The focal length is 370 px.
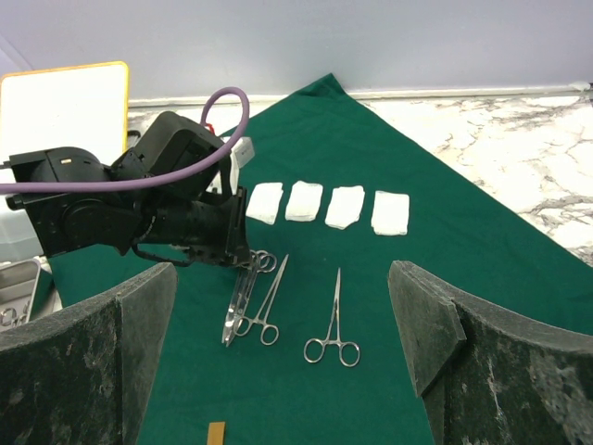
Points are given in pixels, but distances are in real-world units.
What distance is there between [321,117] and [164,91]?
14.53 inches

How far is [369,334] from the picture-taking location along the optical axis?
43.3 cm

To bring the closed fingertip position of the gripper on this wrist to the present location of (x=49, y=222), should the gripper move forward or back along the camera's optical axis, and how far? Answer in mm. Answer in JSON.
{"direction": "forward", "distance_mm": 121}

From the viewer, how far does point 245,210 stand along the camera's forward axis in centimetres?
45.6

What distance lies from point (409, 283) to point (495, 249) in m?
0.40

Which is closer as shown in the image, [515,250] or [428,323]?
[428,323]

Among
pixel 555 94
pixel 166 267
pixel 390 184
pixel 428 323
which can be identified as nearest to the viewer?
pixel 428 323

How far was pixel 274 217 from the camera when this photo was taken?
0.56 meters

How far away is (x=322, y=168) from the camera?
1.947 ft

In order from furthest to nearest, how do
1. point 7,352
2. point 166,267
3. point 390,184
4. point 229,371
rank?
point 390,184, point 229,371, point 166,267, point 7,352

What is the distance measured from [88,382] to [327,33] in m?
0.65

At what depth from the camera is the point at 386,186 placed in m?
0.55

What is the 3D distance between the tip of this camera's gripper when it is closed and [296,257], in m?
0.36

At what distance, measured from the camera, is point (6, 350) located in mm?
64

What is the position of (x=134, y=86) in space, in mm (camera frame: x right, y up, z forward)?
(-359, 302, 795)

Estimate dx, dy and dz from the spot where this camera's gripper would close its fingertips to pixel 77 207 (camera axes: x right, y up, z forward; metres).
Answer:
(-0.162, 0.031, 0.126)

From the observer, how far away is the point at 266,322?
466mm

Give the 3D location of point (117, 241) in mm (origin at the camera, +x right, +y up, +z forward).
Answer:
(-155, -15, 311)

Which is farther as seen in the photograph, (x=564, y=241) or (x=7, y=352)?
(x=564, y=241)

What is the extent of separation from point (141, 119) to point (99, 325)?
790mm

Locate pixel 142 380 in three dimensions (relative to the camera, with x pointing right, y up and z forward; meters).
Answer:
(-0.049, -0.049, 0.114)

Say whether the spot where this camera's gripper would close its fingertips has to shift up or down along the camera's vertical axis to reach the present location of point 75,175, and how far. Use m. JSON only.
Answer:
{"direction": "up", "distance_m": 0.056}

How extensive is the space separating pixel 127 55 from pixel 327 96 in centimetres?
41.5

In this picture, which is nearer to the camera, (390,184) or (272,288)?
(272,288)

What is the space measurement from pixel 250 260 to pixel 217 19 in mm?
430

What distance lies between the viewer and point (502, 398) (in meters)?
0.07

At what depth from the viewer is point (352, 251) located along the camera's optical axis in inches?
19.62
